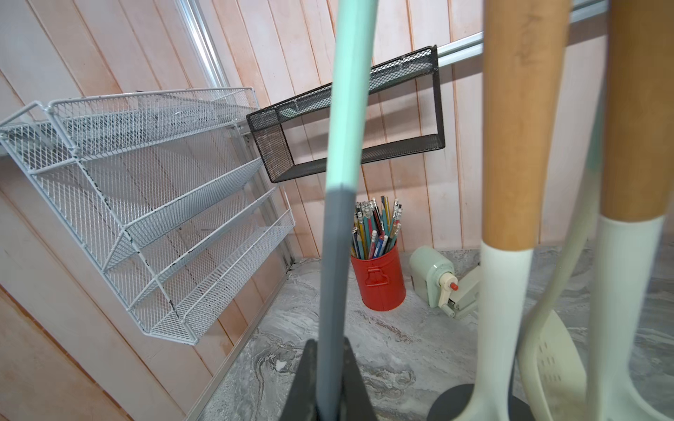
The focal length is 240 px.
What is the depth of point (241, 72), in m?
0.530
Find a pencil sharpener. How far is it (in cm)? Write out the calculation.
Position in the image: (448, 293)
Endpoints: (434, 307), (451, 261)
Span in the image = sqrt((451 - 434)^2 + (307 - 261)^2) = 49 px
Actual span: about 8.1 cm
Distance from the camera = focal length * actual span / span in the image = 240 * 8.1 / 49 = 39.7 cm
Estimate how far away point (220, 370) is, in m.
0.429
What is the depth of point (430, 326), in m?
0.388
